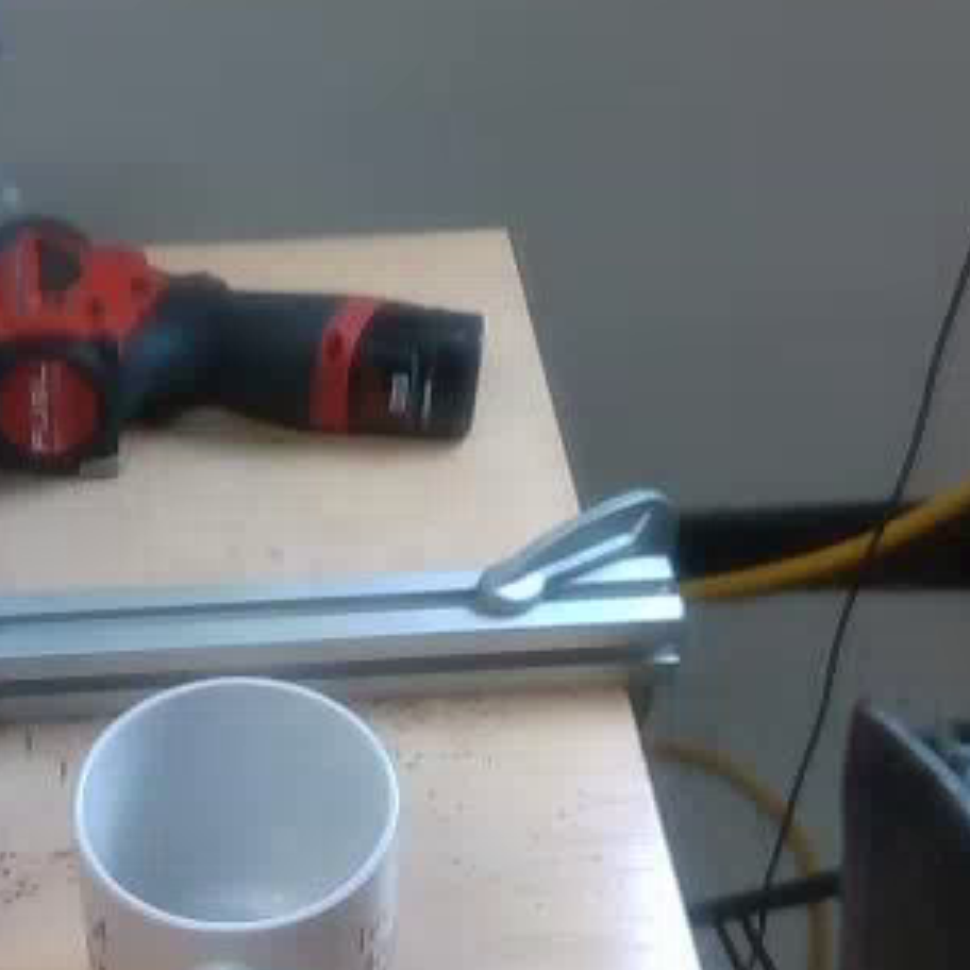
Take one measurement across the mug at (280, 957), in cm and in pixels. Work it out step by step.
Physical size ≈ 7.6 cm
Edge pixels: (87, 957), (394, 957)
Size in the image = 394 − 87 = 307 px
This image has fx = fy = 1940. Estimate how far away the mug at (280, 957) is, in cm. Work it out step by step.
Distance from the camera = focal length × physical size / size in the image = 1940 × 7.6 / 307 = 48.0 cm
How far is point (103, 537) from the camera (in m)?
0.679
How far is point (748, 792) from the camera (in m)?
1.508
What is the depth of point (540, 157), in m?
1.337
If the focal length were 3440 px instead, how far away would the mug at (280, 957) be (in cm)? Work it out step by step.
Distance from the camera = focal length × physical size / size in the image = 3440 × 7.6 / 307 = 85.2 cm
